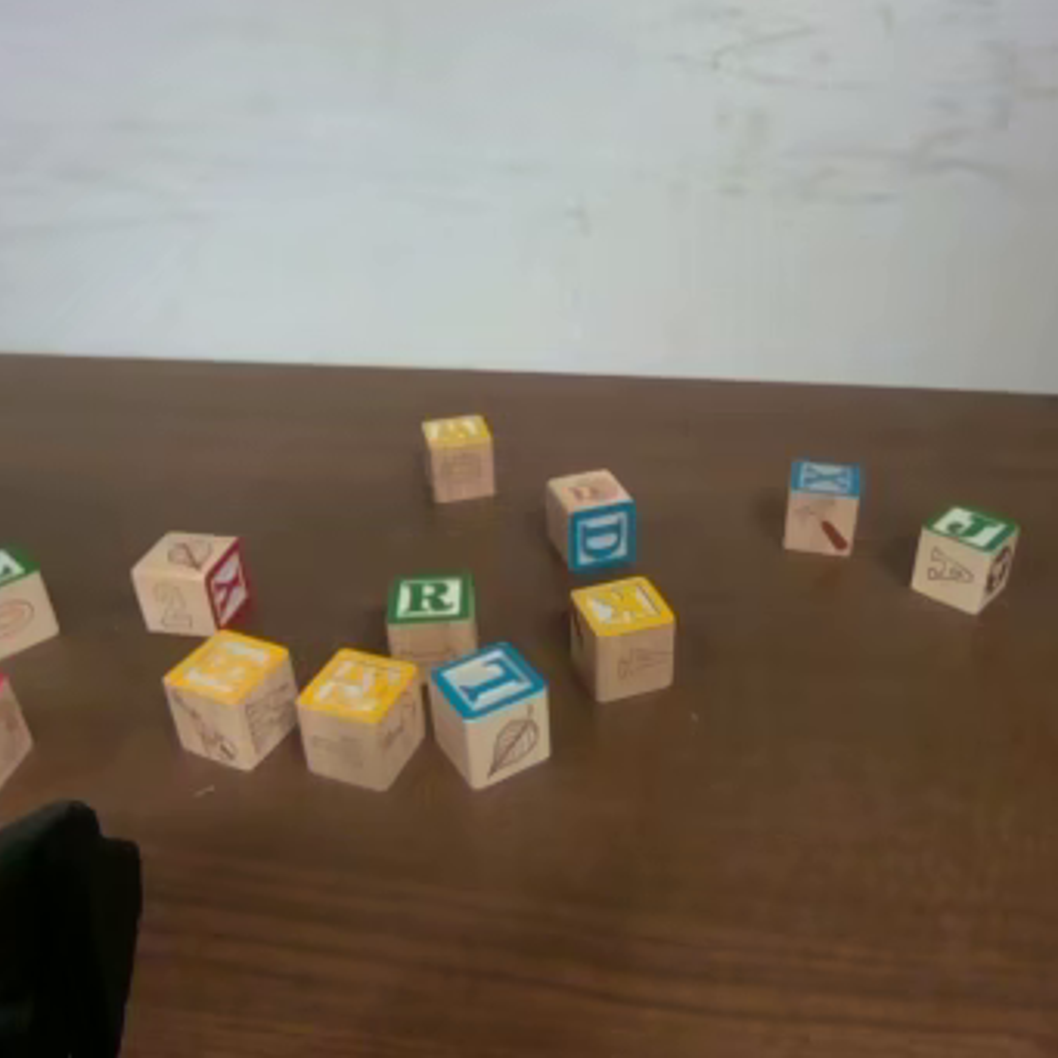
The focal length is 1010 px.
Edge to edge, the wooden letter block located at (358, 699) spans 4 cm.
